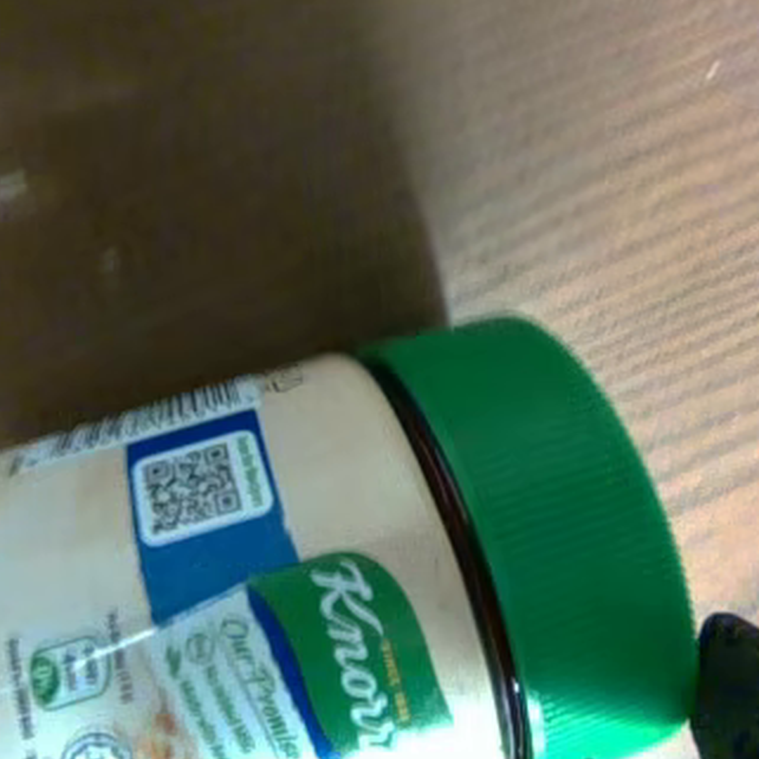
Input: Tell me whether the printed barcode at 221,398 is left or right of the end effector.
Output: left
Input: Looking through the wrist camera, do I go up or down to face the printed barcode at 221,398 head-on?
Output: up
